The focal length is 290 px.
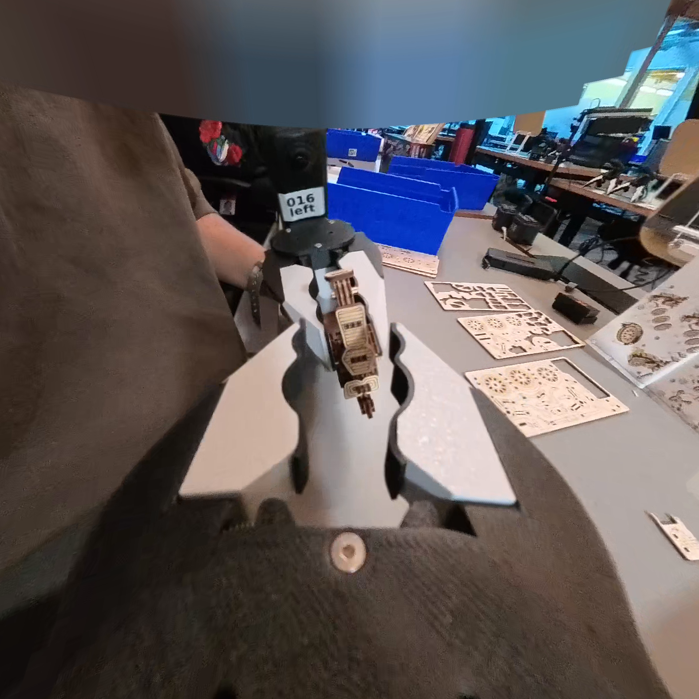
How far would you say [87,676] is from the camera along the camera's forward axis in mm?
38

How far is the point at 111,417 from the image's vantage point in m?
0.184

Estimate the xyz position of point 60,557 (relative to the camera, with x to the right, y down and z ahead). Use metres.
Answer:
(-0.150, 0.108, 0.152)

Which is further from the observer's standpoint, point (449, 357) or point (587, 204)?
point (587, 204)

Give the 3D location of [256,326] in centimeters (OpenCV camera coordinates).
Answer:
(-11.9, -3.0, 37.5)

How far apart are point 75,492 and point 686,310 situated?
58.1cm

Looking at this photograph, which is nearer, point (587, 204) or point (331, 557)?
point (331, 557)

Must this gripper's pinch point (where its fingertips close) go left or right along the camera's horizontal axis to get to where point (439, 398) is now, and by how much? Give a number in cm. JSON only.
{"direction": "right", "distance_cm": 2.7}

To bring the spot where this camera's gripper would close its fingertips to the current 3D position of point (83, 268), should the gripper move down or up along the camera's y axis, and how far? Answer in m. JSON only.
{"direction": "up", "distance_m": 0.035}

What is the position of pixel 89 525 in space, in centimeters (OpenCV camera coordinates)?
(-14.3, 9.6, 16.1)

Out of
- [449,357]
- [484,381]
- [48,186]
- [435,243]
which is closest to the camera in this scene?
[48,186]

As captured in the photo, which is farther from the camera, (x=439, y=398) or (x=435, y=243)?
(x=435, y=243)

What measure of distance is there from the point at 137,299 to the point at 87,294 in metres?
0.035

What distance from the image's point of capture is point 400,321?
414mm

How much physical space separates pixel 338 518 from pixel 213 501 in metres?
0.174

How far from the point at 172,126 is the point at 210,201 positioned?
224mm

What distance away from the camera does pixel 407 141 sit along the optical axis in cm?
104.9

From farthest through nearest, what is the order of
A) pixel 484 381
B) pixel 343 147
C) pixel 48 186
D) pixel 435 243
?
pixel 343 147 > pixel 435 243 > pixel 484 381 > pixel 48 186

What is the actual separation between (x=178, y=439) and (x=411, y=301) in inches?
16.70

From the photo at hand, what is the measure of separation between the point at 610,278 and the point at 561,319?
0.306 meters

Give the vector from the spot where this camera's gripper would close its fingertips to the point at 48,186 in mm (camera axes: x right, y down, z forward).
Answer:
(-165, -75, 8)

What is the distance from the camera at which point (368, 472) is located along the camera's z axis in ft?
0.783

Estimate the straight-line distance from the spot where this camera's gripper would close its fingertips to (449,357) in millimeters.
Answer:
249

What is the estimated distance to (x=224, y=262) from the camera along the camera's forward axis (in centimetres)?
37.9

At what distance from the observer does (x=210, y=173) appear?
3.283 feet

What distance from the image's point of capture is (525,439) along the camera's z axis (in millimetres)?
75

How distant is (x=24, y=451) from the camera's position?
0.145 meters
